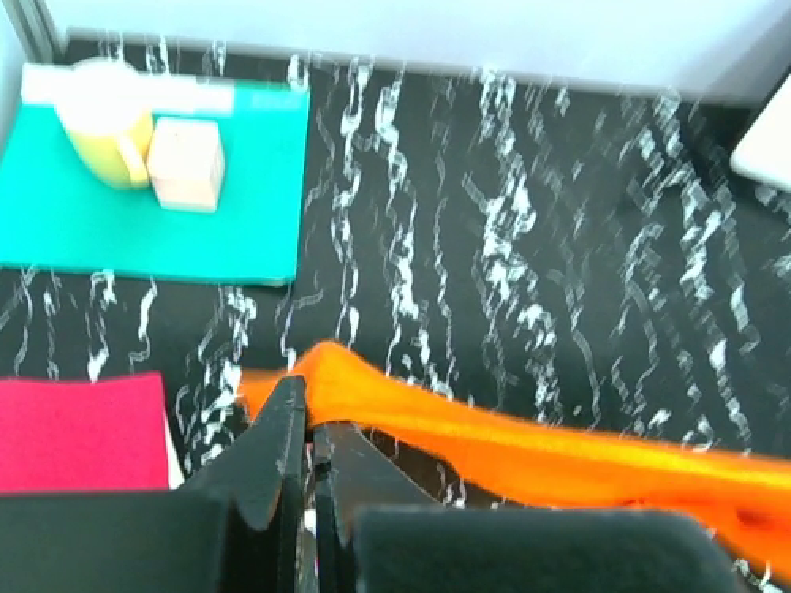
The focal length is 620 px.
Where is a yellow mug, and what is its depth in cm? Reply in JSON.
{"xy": [103, 109], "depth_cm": 55.1}
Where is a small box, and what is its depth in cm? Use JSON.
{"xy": [184, 157], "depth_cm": 58.0}
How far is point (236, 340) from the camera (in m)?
0.580
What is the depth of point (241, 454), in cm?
9.7
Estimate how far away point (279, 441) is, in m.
0.098
